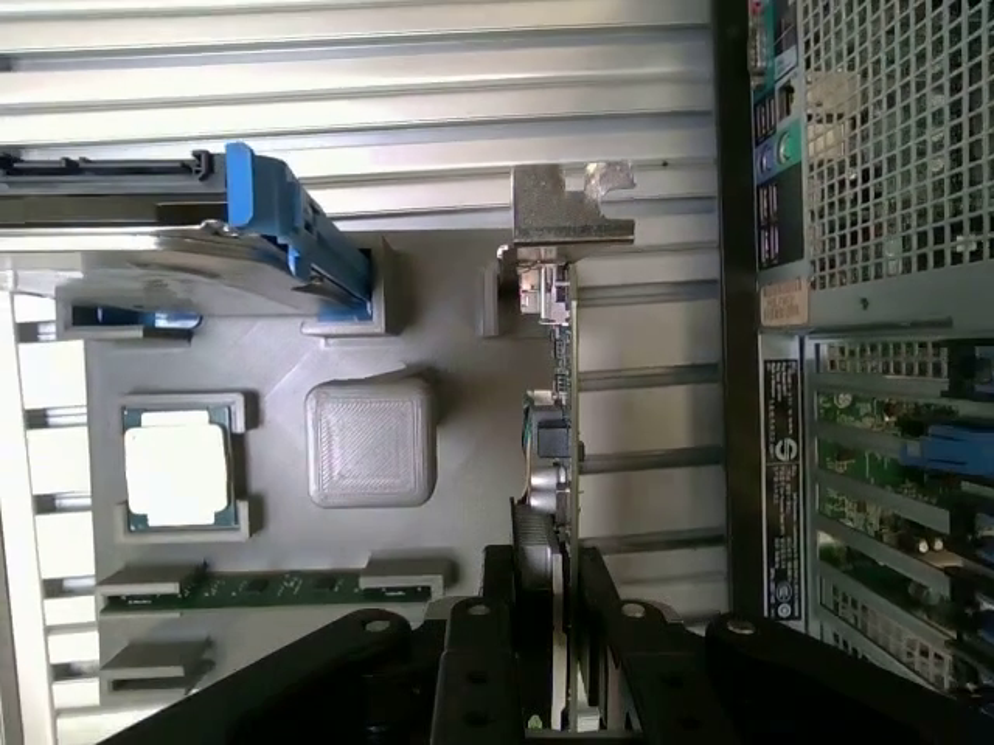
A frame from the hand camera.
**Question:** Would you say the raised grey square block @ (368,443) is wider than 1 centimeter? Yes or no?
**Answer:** Yes.

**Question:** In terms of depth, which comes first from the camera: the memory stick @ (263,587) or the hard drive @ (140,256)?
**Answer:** hard drive

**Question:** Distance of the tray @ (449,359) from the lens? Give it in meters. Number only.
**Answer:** 0.279

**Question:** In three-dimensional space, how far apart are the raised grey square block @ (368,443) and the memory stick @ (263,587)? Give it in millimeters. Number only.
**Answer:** 163

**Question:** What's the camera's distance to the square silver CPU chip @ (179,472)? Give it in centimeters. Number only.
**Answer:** 25.8

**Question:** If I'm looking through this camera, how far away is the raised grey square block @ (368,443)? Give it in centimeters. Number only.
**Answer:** 13.8

